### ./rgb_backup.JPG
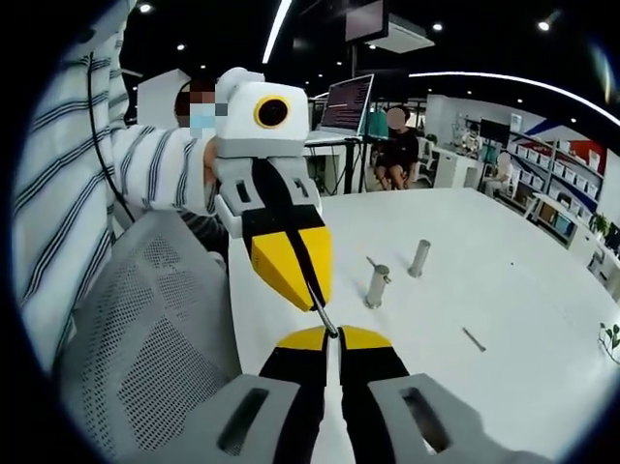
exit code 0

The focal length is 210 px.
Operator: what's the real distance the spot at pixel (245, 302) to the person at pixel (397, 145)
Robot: 2248 mm
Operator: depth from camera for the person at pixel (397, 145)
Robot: 1994 mm
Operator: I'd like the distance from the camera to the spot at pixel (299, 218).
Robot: 131 mm
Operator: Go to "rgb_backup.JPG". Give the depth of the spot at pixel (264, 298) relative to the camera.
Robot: 272 mm
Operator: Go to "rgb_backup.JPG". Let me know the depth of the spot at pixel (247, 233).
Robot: 112 mm
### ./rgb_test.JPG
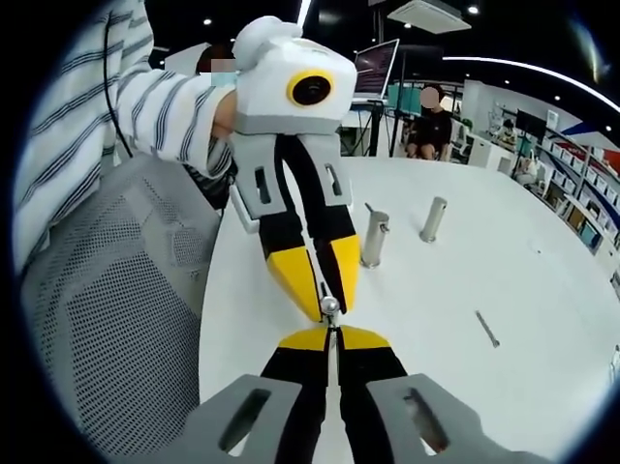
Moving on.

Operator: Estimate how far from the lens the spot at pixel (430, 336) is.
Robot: 159 mm
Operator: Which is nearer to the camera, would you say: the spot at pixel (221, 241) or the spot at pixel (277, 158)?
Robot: The spot at pixel (277, 158)
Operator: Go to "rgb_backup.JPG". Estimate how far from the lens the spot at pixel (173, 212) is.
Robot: 241 mm
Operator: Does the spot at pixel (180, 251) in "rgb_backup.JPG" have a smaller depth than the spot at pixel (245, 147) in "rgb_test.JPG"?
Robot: No
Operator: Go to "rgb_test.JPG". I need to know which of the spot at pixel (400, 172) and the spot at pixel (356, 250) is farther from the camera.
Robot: The spot at pixel (400, 172)
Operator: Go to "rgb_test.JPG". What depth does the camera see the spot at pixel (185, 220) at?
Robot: 235 mm
